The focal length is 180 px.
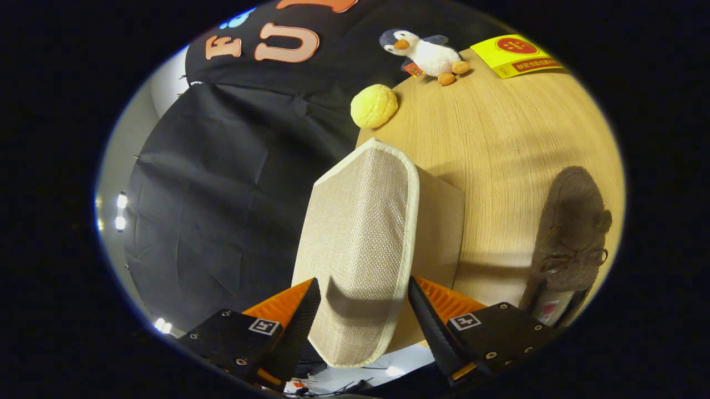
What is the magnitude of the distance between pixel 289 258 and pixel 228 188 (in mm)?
517

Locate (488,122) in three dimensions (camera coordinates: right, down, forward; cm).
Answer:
(21.9, -16.5, 22.1)

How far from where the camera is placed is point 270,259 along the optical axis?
31.44 inches

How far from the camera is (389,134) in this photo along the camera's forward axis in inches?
19.11

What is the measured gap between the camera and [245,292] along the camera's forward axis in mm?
696

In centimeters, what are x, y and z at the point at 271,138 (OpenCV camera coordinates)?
(-48.6, -43.1, 84.6)

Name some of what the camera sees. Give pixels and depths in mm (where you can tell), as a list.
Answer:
- yellow bun-shaped toy [374,105]: 436 mm
- yellow card [516,55]
- plush penguin [427,52]
- wooden table [499,144]: 202 mm

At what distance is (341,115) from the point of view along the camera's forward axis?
37.19 inches

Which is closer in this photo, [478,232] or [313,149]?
[478,232]

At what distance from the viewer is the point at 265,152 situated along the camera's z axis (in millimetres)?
830

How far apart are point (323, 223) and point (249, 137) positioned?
91.8 centimetres

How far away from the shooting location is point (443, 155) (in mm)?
303

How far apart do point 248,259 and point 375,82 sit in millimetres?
1174

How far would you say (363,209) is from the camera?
0.454ft

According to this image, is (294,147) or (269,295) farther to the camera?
(294,147)

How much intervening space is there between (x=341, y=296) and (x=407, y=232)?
7.7 cm

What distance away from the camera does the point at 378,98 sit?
0.42 m

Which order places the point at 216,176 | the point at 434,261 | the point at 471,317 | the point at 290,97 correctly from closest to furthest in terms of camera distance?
the point at 471,317 < the point at 434,261 < the point at 216,176 < the point at 290,97
